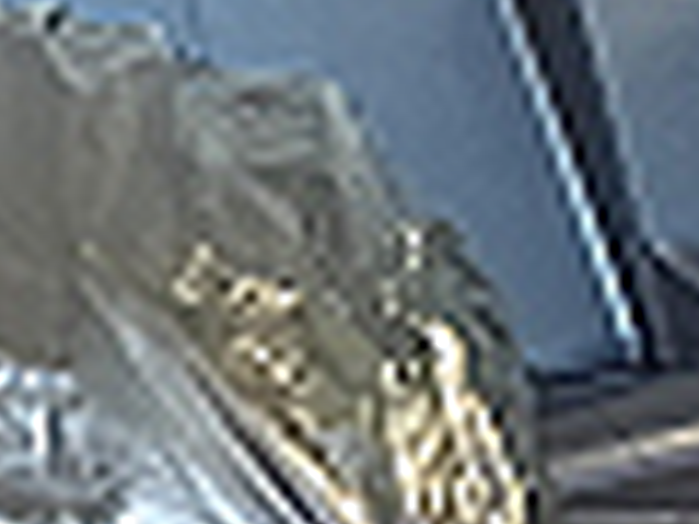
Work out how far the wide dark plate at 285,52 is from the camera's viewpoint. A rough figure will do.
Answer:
That's 52 centimetres.
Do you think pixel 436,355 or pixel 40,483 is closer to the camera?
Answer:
That's pixel 40,483.
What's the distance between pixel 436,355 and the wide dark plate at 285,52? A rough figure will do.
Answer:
Around 37 centimetres, point to point.
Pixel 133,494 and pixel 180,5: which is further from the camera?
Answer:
Pixel 180,5 sits farther back.
